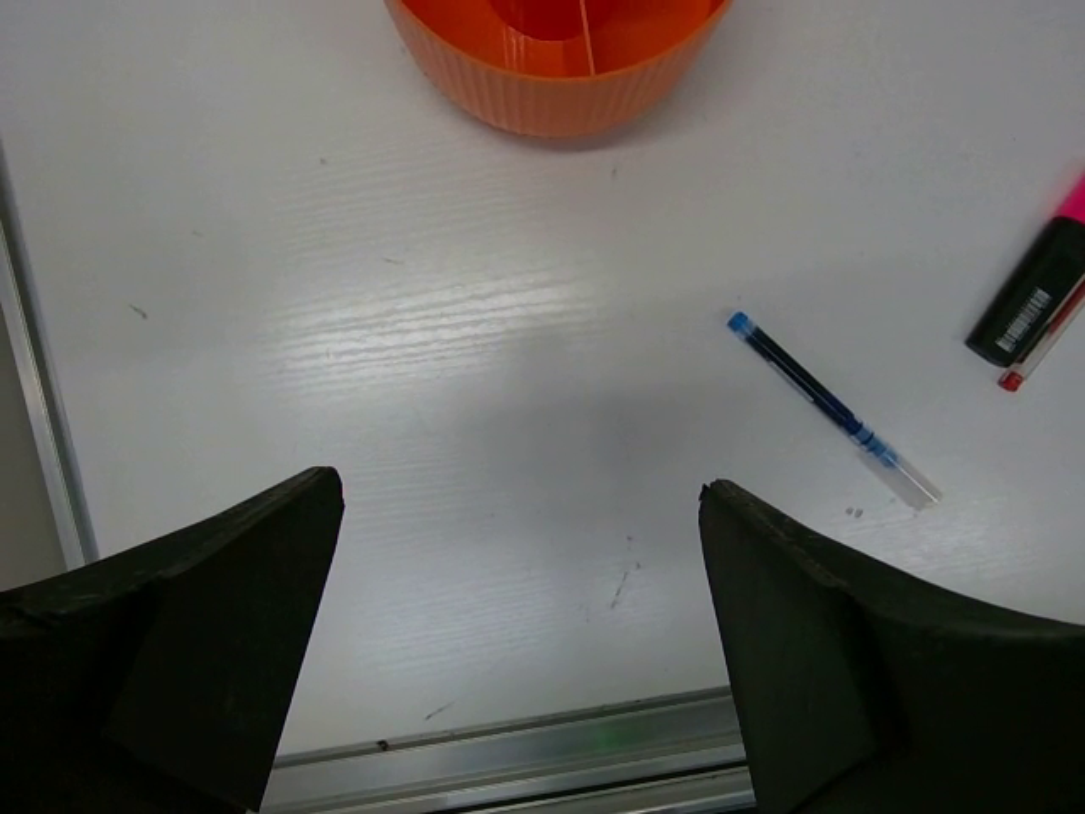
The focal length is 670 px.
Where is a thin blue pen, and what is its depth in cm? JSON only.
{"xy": [887, 462], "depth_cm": 33.9}
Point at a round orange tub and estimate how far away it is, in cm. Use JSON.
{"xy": [551, 46], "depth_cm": 29.1}
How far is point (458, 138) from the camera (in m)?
0.319
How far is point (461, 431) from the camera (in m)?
0.335
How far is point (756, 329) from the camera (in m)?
0.328
